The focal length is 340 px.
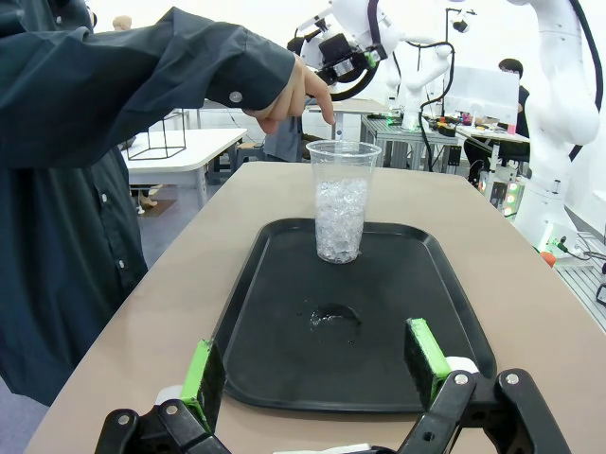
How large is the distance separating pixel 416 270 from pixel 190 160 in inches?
27.19

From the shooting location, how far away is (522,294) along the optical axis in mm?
387

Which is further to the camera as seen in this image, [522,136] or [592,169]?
[592,169]

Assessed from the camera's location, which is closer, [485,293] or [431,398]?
[431,398]

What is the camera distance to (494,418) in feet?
0.280

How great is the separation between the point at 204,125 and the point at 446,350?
3681mm

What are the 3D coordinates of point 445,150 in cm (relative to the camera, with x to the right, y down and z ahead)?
(104.3, -60.3, 233.8)

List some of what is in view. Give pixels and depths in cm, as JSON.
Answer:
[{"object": "cup", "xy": [341, 202], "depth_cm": 40.2}, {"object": "tray", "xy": [398, 285], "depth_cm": 40.5}]

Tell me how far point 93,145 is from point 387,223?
1.391ft

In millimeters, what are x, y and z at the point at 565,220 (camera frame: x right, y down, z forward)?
(644, -29, 672)

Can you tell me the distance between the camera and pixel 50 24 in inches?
10.50

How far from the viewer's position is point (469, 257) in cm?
47.2

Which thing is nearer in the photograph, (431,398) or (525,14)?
(431,398)

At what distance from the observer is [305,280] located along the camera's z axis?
16.30 inches

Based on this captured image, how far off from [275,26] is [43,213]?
3470 millimetres

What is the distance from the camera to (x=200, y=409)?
0.099 metres

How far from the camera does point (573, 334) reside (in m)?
0.306

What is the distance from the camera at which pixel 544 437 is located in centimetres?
6.2
